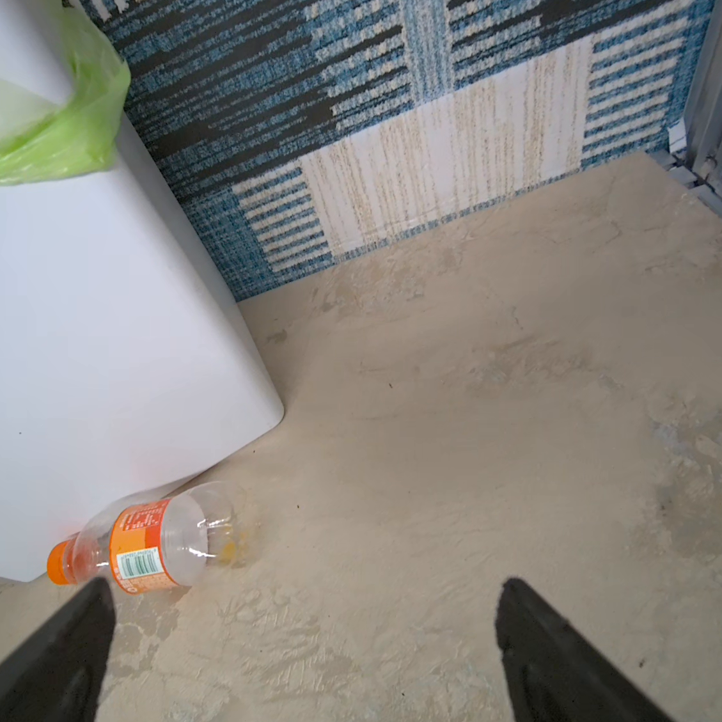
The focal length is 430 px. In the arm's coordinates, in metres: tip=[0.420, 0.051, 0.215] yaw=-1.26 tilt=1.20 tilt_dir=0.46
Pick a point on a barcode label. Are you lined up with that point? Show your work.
Barcode label: pixel (141, 562)
Spot straight below the gripper: (430, 703)
Error right in the picture ~ -0.165 m
Error up in the picture ~ 0.071 m
Picture right, in the arm's axes = (cos(yaw), sin(yaw)) = (cos(-1.26), sin(-1.26)) = (0.306, -0.952)
Picture up, in the arm's axes = (-sin(yaw), cos(yaw)) = (0.952, 0.306)
Move = error right * picture right + error up * picture up = -0.165 * (0.306, -0.952) + 0.071 * (0.952, 0.306) = (0.017, 0.179) m
Target = tip + move = (0.420, 0.051) + (0.017, 0.179) = (0.437, 0.230) m
Distance to move = sqrt(0.017**2 + 0.179**2) = 0.180 m
Lined up (within 0.02 m)? 0.180 >= 0.02, so no
